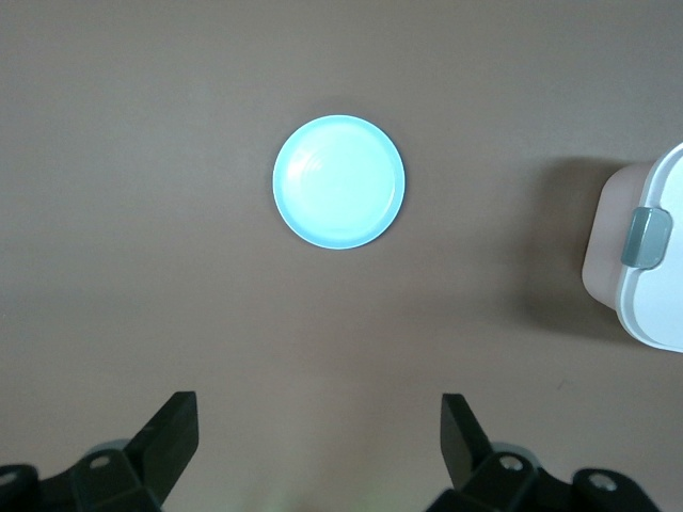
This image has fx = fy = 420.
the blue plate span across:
18.7cm
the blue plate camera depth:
59.2cm
